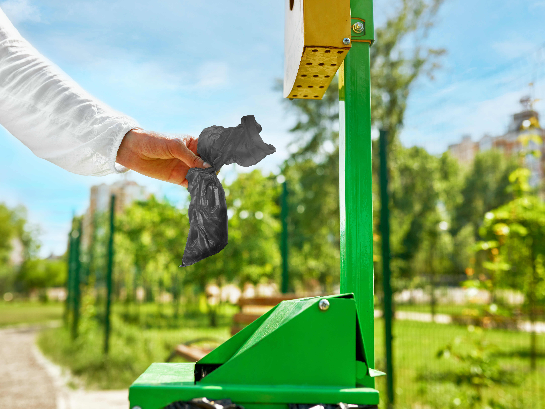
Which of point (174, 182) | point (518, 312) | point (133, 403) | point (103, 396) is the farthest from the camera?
point (103, 396)

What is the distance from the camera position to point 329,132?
11.1 m

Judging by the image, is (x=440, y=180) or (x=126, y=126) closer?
(x=126, y=126)

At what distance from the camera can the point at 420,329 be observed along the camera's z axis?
403cm

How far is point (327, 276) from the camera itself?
535 centimetres

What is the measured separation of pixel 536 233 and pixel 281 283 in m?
2.41

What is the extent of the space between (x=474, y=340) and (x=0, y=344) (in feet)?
31.2

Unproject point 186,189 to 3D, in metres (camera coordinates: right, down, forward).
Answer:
(-0.21, -0.04, 1.01)

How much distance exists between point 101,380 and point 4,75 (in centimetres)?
475

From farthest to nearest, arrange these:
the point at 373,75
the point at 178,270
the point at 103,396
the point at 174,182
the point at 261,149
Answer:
the point at 373,75 > the point at 178,270 > the point at 103,396 > the point at 174,182 > the point at 261,149

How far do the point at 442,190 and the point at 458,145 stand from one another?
2.12m

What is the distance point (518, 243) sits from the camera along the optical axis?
3.66 metres

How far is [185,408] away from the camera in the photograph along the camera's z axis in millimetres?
666

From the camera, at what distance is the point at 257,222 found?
8.03 m

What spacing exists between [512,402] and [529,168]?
179cm

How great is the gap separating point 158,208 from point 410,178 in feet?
15.1

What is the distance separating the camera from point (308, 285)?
239 inches

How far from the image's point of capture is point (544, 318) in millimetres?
3480

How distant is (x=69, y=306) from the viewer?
365 inches

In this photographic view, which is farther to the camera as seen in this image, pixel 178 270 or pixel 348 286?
pixel 178 270

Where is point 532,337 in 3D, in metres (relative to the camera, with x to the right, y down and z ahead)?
(2.13, 1.09, 3.51)

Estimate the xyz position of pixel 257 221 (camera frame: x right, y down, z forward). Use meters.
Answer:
(-0.28, 0.33, 8.03)

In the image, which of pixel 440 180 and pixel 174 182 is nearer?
pixel 174 182
